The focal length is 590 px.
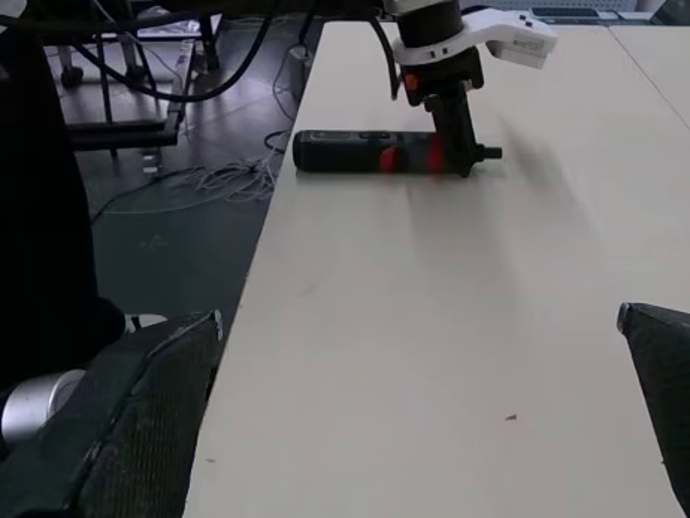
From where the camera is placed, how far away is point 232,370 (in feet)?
1.143

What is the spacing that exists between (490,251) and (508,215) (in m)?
0.047

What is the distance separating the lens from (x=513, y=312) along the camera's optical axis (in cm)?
37.5

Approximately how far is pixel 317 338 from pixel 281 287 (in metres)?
0.054

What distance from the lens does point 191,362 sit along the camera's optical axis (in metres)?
0.088

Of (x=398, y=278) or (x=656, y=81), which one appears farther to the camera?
(x=656, y=81)

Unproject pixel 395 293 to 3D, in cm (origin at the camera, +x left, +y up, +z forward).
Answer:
(-3.4, -2.3, 39.4)

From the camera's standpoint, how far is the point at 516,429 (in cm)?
30.7

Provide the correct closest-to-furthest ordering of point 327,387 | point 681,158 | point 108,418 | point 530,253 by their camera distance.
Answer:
point 108,418 < point 327,387 < point 530,253 < point 681,158

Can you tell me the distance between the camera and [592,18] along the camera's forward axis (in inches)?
47.04

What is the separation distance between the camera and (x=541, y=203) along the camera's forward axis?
18.31 inches

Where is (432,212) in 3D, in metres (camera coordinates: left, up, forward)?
(-0.069, 0.036, 0.460)

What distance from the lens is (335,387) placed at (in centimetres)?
33.5

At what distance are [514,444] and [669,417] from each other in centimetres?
23.0

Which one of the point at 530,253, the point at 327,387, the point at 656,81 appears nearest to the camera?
the point at 327,387

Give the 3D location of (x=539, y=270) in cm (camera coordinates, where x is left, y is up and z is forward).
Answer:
(-13.6, -0.8, 40.5)

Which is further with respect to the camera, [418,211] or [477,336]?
[418,211]

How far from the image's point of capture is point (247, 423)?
319 millimetres

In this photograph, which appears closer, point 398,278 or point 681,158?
point 398,278

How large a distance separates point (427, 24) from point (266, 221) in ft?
0.612

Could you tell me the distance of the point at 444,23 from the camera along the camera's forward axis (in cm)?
41.6

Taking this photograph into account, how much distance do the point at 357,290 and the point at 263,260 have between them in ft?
0.245

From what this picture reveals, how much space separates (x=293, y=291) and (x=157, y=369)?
324 millimetres
